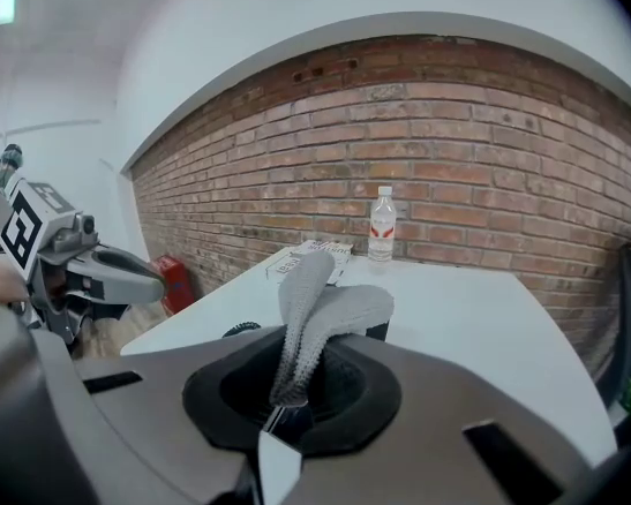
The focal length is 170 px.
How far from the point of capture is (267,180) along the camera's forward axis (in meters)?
0.632

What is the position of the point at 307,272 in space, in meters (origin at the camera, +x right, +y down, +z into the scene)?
(-0.005, 0.014, 0.120)

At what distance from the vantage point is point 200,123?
0.663m

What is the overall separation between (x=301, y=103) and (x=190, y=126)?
0.723m

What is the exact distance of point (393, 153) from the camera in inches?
17.36

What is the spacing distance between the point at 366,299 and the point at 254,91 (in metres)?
0.827

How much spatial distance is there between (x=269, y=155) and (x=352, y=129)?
1.052ft

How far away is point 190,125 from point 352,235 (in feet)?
3.477

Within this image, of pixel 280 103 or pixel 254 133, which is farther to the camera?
pixel 254 133

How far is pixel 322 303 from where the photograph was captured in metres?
0.106

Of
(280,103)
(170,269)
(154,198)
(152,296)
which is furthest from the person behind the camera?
(154,198)

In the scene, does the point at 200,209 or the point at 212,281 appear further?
the point at 212,281

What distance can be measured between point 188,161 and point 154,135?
0.386m

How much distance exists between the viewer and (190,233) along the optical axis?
1.003 metres

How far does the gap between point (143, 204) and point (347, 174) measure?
6.979 feet

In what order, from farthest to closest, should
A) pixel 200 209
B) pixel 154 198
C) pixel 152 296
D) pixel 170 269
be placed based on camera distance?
pixel 154 198 > pixel 170 269 > pixel 200 209 > pixel 152 296

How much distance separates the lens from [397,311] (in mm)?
334

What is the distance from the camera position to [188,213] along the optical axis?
94.5cm

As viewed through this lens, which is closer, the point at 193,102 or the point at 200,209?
the point at 193,102

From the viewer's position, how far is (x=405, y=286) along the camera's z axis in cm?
41.3

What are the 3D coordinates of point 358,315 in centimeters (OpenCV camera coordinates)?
(2.5, 3.6, 9.8)

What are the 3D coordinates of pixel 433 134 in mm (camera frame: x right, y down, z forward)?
(335, -317, 378)

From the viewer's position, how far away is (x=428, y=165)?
1.365 ft
